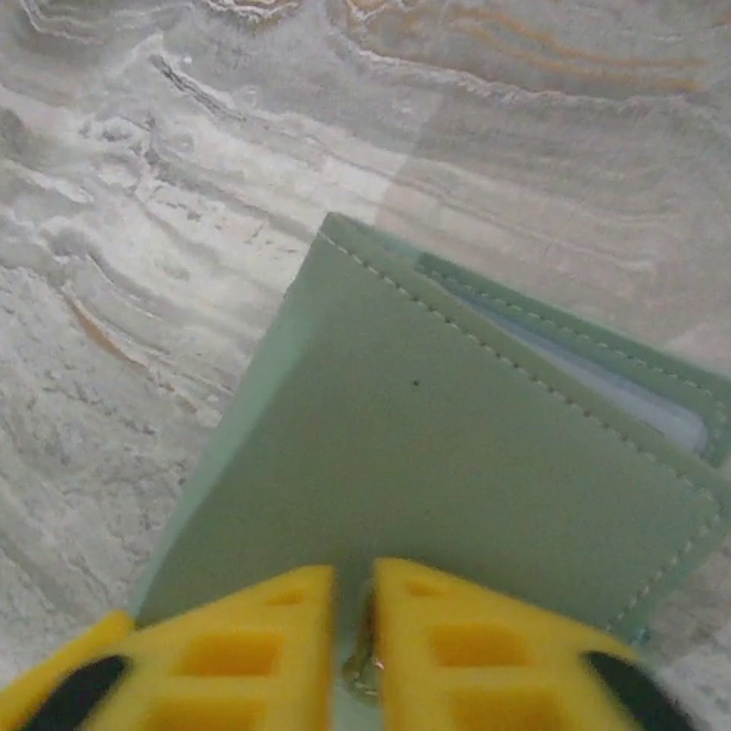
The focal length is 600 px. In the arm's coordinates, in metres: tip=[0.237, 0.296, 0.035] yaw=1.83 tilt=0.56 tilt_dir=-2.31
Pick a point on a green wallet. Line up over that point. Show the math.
Green wallet: pixel (427, 414)
Where the gripper would land: (359, 588)
Offset right in the image ~ 0.013 m
Offset up in the image ~ 0.029 m
Image right, in the arm's axes = (cos(yaw), sin(yaw)) = (cos(1.83), sin(1.83)) = (-0.256, 0.967)
Image up, in the arm's axes = (-sin(yaw), cos(yaw)) = (-0.967, -0.256)
Move = offset right * image right + offset up * image up = 0.013 * (-0.256, 0.967) + 0.029 * (-0.967, -0.256) = (-0.031, 0.005) m
Goal = tip + move = (0.237, 0.296) + (-0.031, 0.005) = (0.206, 0.301) m
Length of the move = sqrt((-0.031)**2 + 0.005**2) = 0.031 m
Lined up to begin with (within 0.02 m)? 0.031 >= 0.02, so no
